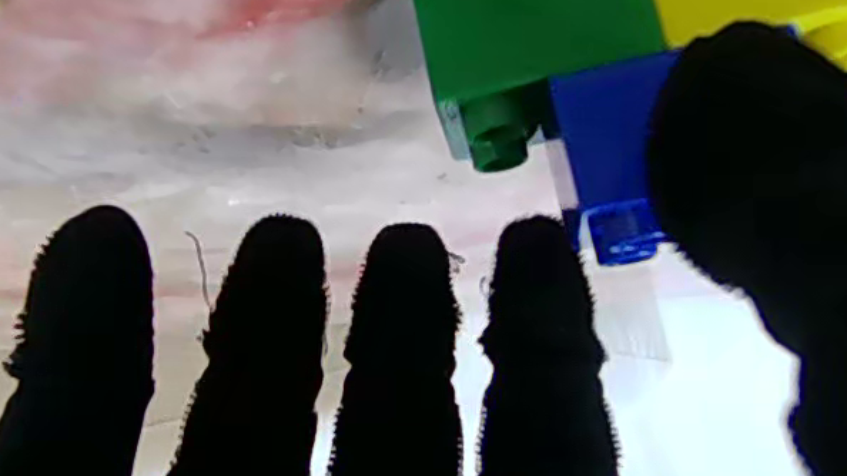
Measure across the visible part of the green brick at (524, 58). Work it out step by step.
Actual size ≈ 3.2 cm
Edges: (431, 82), (660, 23)
Size in pixels = √((660 − 431)² + (82 − 23)²) = 236 px
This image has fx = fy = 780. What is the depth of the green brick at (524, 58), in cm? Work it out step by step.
Depth = focal length × actual size / size in pixels = 780 × 3.2 / 236 = 10.6 cm
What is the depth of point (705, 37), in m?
0.087
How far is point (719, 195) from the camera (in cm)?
7.6
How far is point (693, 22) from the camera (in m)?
0.105
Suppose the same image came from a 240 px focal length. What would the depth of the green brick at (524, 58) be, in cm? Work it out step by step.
Depth = focal length × actual size / size in pixels = 240 × 3.2 / 236 = 3.3 cm
